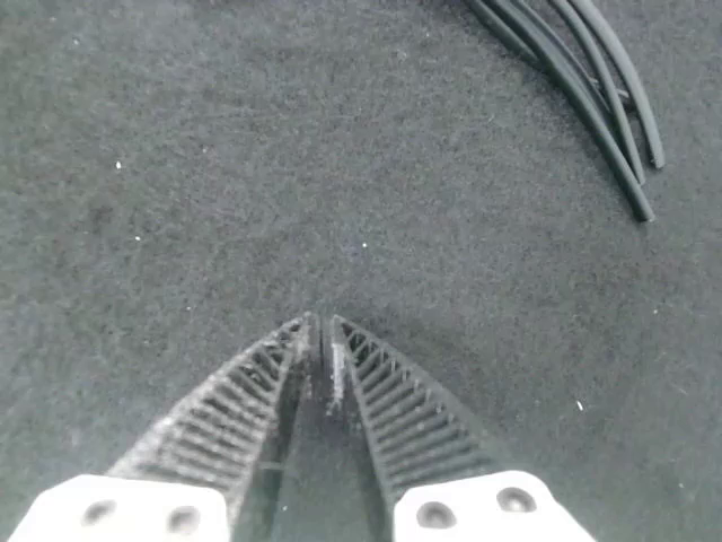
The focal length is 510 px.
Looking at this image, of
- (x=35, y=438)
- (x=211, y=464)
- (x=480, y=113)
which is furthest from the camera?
(x=480, y=113)

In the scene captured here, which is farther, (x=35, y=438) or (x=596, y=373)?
(x=596, y=373)

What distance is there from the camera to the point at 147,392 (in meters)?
0.13

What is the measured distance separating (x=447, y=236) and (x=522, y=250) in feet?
0.08

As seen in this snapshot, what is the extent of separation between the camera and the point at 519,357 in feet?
0.48

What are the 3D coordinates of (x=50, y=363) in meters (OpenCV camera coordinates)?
(-0.075, 0.024, 0.126)

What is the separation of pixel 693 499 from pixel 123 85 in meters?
0.20

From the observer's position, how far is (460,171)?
0.15m

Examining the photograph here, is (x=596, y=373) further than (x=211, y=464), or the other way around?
(x=596, y=373)

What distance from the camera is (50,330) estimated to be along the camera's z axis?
127 mm

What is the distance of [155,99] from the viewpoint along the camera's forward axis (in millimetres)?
135

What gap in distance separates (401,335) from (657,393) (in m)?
0.08

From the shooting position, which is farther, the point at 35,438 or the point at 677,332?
the point at 677,332

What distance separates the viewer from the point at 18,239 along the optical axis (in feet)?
0.42

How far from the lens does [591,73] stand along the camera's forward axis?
0.16m

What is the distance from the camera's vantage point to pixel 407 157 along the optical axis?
14.5cm

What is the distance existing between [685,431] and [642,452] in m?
0.02

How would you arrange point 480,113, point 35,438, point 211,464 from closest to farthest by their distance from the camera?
point 211,464
point 35,438
point 480,113

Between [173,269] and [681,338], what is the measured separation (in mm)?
150

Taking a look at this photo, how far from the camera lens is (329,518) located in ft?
0.44

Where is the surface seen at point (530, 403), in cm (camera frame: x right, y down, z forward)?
(5.0, 4.0, 14.6)

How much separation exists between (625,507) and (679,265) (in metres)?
0.07

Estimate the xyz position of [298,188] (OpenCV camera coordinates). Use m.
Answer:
(-0.015, -0.021, 0.139)
